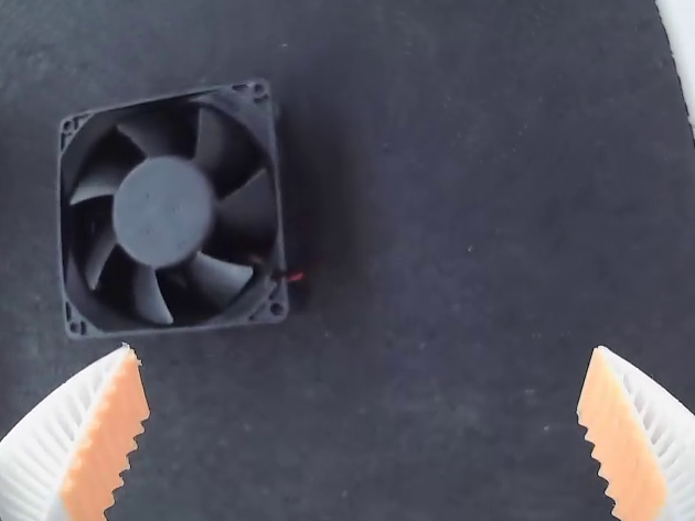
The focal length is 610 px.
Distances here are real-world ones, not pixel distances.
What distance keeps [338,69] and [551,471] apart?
0.666 feet

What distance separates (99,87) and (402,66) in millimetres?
141

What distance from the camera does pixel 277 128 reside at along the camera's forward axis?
0.830ft

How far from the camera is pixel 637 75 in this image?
0.253m

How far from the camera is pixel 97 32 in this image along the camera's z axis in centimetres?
25.6

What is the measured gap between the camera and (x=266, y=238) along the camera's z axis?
8.87 inches

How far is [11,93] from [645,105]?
318 mm

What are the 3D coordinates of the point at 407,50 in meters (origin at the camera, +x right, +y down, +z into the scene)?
(0.026, -0.094, 0.254)

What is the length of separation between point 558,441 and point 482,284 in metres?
0.080

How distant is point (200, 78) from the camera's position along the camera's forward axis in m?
0.255

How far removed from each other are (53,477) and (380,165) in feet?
0.634

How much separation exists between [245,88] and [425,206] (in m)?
0.088

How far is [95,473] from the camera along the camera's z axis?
0.097 m

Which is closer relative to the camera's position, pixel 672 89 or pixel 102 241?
pixel 102 241

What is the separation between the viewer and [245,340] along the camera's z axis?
250 mm

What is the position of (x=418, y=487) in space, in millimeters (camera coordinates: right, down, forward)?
(31, 98, 247)

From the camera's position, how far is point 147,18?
0.256m

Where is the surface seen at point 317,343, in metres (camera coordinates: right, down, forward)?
(-0.012, 0.034, 0.249)

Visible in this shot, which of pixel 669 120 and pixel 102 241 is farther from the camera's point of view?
pixel 669 120

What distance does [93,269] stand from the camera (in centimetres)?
22.6

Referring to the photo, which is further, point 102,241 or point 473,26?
point 473,26
